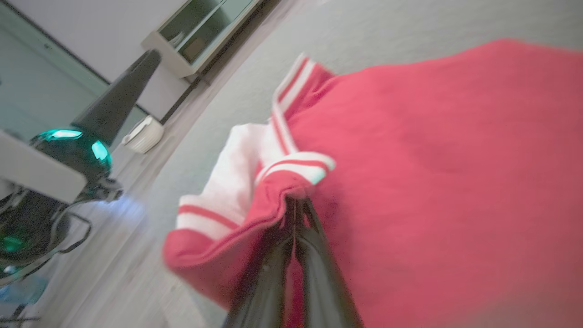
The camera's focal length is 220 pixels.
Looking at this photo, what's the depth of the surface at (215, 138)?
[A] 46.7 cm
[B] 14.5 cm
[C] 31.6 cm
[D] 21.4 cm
[C] 31.6 cm
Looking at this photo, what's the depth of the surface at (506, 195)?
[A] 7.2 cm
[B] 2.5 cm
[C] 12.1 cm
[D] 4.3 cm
[A] 7.2 cm
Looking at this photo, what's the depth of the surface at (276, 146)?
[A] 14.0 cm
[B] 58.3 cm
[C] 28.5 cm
[A] 14.0 cm
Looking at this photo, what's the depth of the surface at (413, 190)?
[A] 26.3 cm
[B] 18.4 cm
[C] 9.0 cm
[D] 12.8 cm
[C] 9.0 cm
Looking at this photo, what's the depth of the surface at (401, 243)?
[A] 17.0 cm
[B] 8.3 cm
[B] 8.3 cm
